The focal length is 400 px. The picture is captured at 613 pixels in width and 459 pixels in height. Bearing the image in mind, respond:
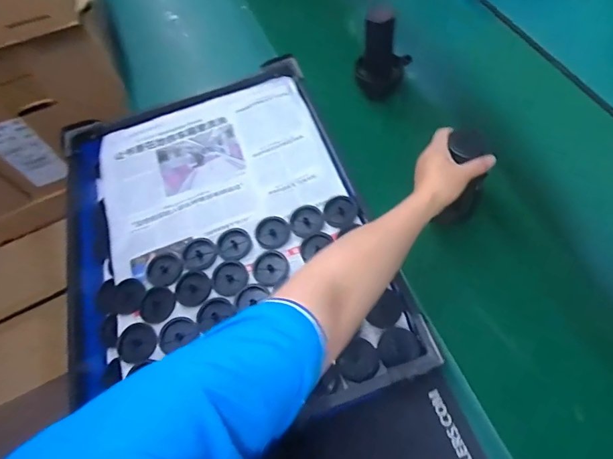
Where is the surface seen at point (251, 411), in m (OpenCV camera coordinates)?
(-0.030, 0.102, 0.225)

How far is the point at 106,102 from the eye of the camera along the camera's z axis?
101.7 cm

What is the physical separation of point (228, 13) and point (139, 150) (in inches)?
33.13

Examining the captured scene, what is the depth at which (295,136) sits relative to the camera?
2.327ft

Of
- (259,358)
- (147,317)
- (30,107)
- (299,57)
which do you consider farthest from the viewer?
(299,57)

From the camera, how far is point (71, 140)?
2.370 feet

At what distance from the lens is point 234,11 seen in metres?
1.347

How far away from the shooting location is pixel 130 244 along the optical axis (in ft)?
2.099

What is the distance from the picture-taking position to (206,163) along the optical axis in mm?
713

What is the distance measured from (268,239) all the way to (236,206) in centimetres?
8.9

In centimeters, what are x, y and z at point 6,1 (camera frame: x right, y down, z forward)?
(-44.5, -34.1, 61.9)

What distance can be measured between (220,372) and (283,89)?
638mm

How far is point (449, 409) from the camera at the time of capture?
509mm

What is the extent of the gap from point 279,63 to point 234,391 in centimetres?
69.6

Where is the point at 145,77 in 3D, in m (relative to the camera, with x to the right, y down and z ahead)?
(-0.417, -0.394, 1.059)

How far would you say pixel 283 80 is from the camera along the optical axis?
0.770m

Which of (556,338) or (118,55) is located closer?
(556,338)

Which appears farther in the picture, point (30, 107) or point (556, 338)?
point (30, 107)

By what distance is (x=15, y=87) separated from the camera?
753 mm

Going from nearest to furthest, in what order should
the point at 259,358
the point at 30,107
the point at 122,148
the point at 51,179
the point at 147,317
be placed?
1. the point at 259,358
2. the point at 147,317
3. the point at 122,148
4. the point at 30,107
5. the point at 51,179

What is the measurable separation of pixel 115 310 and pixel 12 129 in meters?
0.513

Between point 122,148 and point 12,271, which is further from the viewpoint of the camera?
point 12,271

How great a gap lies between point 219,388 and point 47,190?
3.340ft
